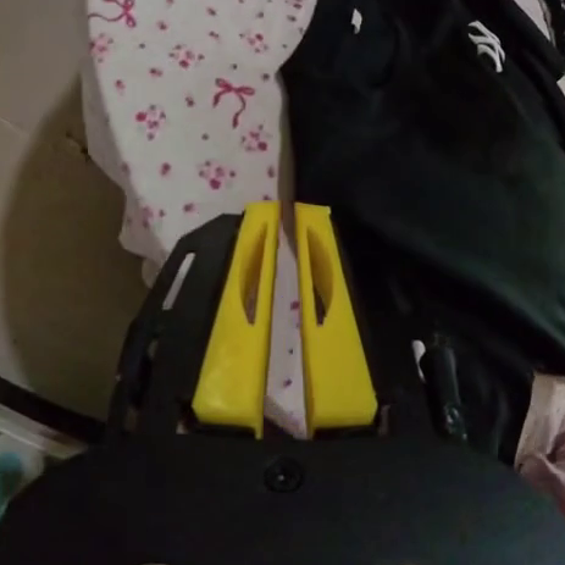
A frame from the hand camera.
(1) From this vantage point, how far off is the point at (288, 402) (centimeters)? Digits only.
Solution: 20.4
(2) What's the z-distance of the point at (563, 12) from the camera (centimeters)? Digits only.
Solution: 40.4
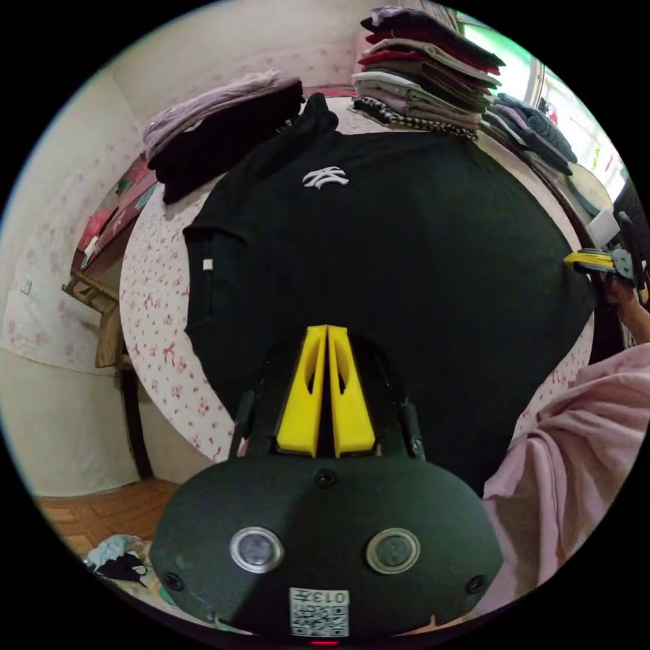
(3) From this vantage point, how far off is the point at (282, 176) (centimeters)? Digits only.
Solution: 25.3
(4) What's the z-distance of the point at (204, 433) from the camera (centimeters)? Digits only.
Solution: 16.5
